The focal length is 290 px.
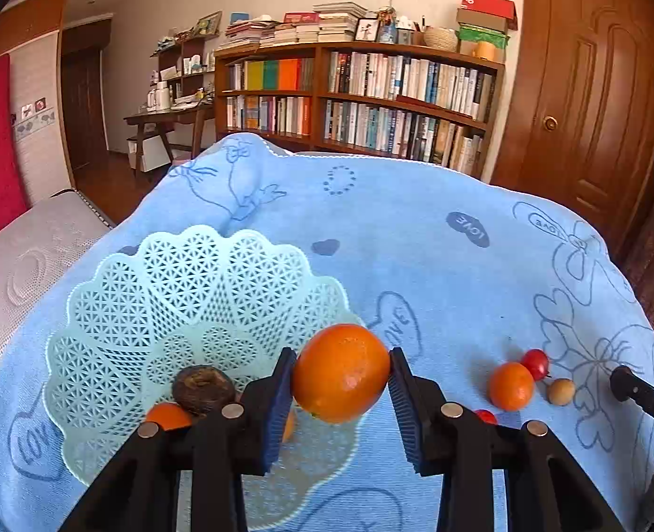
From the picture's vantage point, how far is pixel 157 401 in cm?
16.5

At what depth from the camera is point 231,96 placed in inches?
63.17

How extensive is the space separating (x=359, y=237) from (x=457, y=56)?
101.4 cm

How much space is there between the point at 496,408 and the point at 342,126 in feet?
4.62

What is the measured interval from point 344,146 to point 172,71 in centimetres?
201.4

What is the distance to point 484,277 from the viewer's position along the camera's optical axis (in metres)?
0.30

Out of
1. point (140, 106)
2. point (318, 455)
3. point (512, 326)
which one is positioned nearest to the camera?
point (318, 455)

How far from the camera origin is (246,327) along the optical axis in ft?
0.74

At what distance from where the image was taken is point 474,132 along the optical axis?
0.99 m

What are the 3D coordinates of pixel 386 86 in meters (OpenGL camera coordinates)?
(0.254, 0.811, -1.109)

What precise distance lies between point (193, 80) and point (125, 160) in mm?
2176

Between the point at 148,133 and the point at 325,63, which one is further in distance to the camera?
the point at 148,133

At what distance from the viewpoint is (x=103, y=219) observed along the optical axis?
3.684 feet

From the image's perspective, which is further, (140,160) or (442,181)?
(140,160)

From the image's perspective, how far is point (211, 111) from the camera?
1.68 meters

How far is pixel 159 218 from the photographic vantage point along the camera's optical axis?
0.838ft

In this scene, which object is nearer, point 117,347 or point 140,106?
point 117,347

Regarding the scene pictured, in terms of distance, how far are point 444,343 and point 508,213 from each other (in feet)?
1.12

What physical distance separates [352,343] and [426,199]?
37.4cm

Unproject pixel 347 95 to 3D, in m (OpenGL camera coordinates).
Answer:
(0.089, 0.806, -1.206)

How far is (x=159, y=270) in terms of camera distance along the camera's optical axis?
214 millimetres

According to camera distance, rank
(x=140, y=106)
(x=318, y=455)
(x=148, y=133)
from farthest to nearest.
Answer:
(x=140, y=106) > (x=148, y=133) > (x=318, y=455)

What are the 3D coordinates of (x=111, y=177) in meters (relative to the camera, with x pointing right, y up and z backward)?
(-2.585, 1.096, -2.663)
